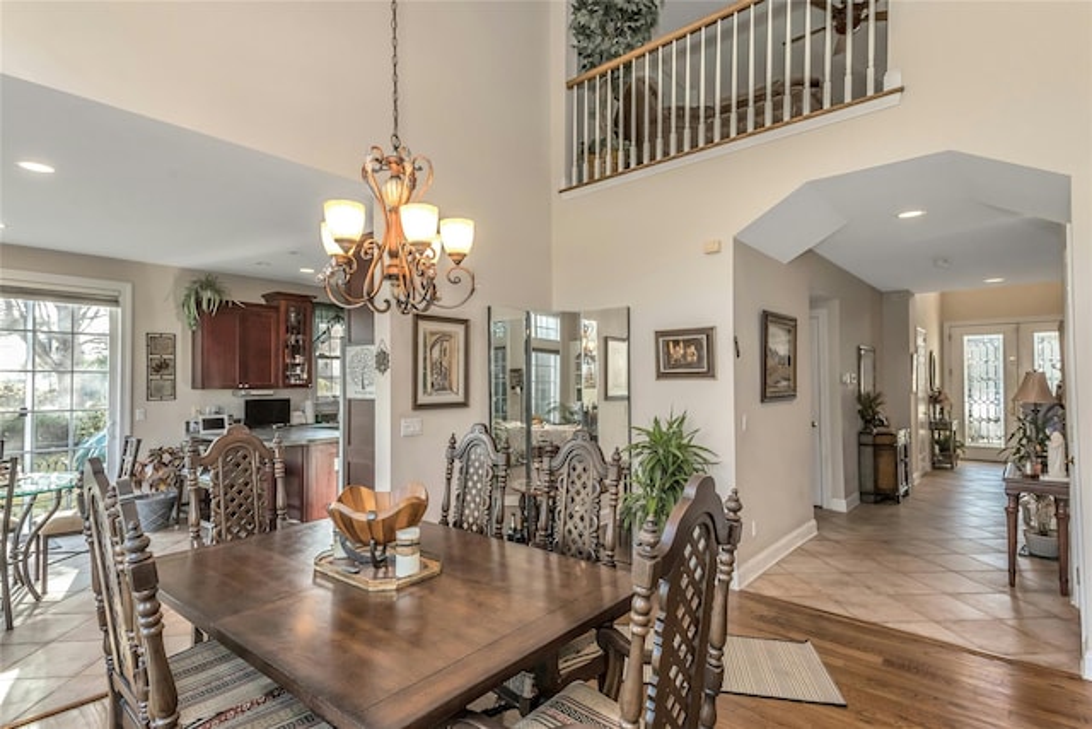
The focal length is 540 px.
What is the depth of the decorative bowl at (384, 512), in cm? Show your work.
Edge pixels: (327, 510), (427, 509)
Physical size: about 35.1 cm
Apparent size = sqrt((427 - 327)^2 + (510 - 509)^2) = 100 px
Depth = focal length * physical size / apparent size = 540 * 35.1 / 100 = 189.5 cm
